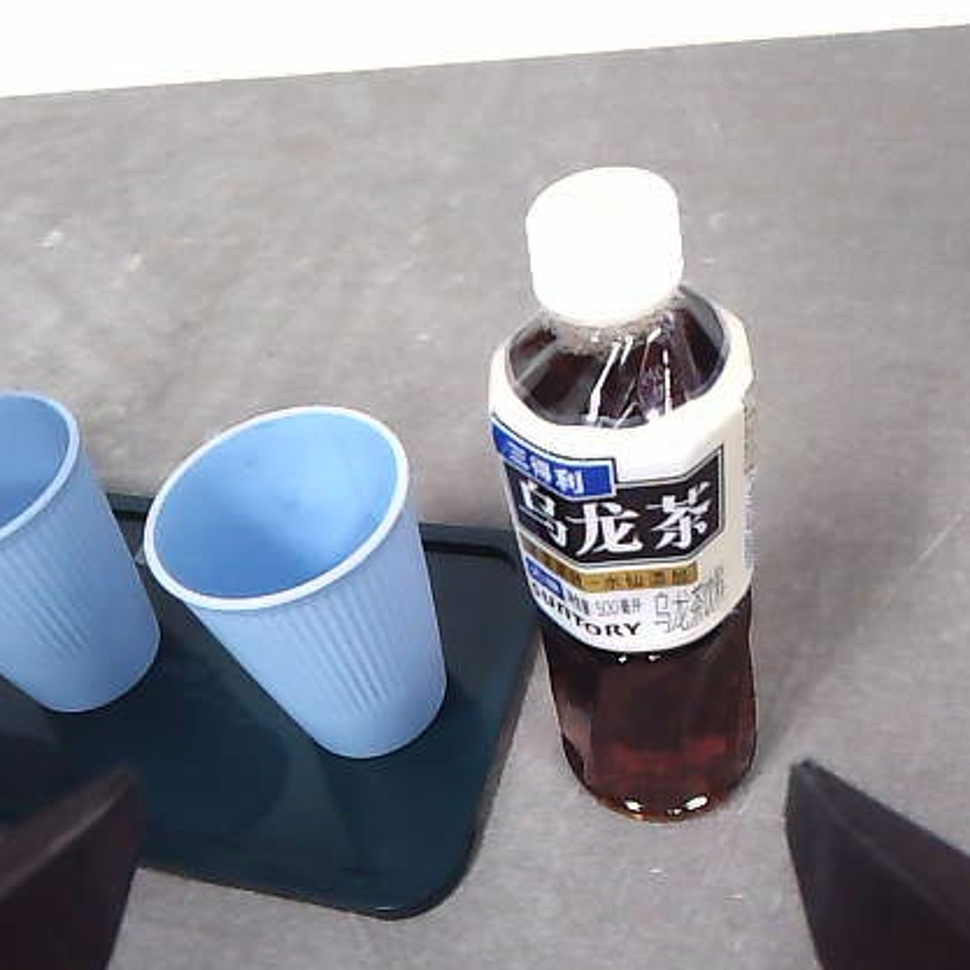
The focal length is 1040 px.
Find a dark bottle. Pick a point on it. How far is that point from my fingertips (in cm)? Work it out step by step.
Where the fingertips would meet: at (471, 799), depth ≈ 12.3 cm
Dark bottle: at (622, 387), depth ≈ 21.9 cm
Forward = object depth − fingertip depth = 21.9 − 12.3 = 9.6 cm
Right of the fingertips ≈ 3.2 cm
Down from the fingertips ≈ -6.3 cm
Total distance = √(forward² + right² + down²) = √(9.6² + 3.2² + (-6.3)²) = 11.9 cm
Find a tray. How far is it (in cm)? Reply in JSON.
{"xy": [254, 808], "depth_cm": 37.2}
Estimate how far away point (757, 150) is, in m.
0.590
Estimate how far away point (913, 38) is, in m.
0.635
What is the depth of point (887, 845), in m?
0.099
